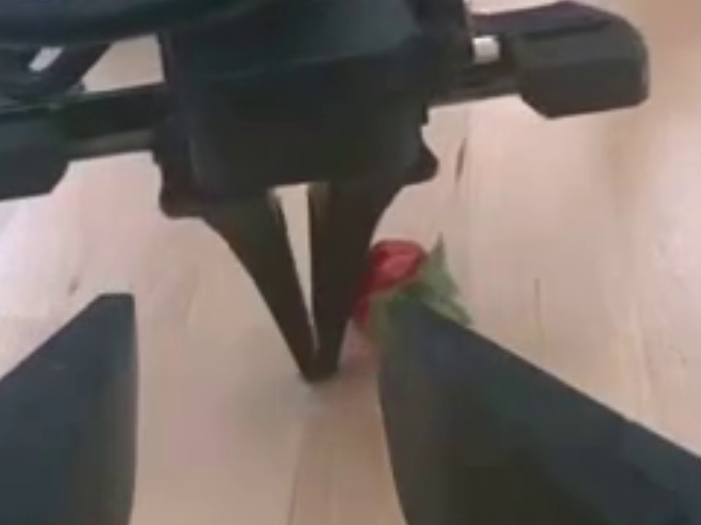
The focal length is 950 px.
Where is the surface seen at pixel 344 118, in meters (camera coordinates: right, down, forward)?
(-0.002, -0.030, 0.199)

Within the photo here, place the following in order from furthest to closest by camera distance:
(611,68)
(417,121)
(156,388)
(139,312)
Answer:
(139,312) → (156,388) → (611,68) → (417,121)

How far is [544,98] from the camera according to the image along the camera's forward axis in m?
0.254

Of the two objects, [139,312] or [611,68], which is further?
[139,312]

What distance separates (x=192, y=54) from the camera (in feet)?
0.640

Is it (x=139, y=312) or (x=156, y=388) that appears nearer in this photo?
(x=156, y=388)

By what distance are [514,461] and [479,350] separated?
0.052ft

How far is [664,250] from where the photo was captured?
325 millimetres

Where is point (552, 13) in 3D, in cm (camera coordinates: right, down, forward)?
(5.5, -7.0, 27.5)

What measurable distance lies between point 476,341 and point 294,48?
114mm

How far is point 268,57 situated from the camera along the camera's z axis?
0.192 metres

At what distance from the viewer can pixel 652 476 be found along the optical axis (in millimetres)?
69

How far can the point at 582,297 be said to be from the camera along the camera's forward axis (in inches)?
12.37

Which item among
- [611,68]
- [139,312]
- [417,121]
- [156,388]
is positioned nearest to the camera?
[417,121]

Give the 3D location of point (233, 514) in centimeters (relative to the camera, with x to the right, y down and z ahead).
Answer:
(-3.4, 7.0, 26.9)

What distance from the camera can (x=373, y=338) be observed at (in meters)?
0.298

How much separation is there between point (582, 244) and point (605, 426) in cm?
26.1

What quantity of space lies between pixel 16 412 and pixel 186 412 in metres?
0.232

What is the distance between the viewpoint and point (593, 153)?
1.205ft

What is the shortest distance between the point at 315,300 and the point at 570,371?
7.6cm

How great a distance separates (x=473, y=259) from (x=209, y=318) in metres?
0.092

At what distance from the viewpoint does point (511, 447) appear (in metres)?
0.077
